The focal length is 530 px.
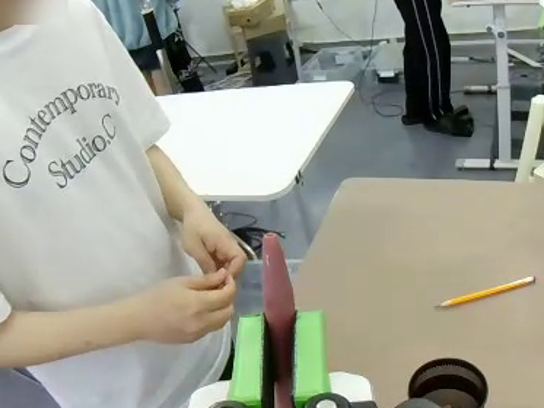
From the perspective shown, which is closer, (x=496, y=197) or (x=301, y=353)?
(x=301, y=353)

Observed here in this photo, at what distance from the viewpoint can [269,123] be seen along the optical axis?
135.2 cm

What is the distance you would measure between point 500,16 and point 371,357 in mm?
1971

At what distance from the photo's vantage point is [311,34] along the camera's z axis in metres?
4.21

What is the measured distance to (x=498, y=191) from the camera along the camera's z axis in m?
0.91

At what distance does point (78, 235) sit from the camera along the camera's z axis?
574 millimetres

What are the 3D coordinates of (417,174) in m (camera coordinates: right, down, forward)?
(0.741, -0.153, 2.621)

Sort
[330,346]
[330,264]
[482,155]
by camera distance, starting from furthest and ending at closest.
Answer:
[482,155] > [330,264] > [330,346]

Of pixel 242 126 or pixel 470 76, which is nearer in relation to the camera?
pixel 242 126

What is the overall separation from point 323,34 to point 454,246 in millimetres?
3672

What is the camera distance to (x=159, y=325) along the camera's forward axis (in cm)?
54.4

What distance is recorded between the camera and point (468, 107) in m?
3.09

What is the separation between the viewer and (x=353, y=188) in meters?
1.02

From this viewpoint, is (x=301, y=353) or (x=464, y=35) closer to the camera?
(x=301, y=353)

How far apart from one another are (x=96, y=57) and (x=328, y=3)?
12.270 ft

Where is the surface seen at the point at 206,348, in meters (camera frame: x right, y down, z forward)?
(-0.107, 0.236, 0.838)

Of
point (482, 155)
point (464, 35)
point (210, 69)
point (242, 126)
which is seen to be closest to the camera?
point (242, 126)

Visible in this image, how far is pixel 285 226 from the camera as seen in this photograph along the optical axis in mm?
2598

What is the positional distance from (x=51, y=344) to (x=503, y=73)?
2.31 m

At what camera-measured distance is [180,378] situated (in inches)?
30.80

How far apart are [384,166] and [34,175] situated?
93.63 inches

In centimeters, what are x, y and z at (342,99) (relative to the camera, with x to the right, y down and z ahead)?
(18.5, -27.7, 137.8)

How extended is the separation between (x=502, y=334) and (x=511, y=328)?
1.7cm
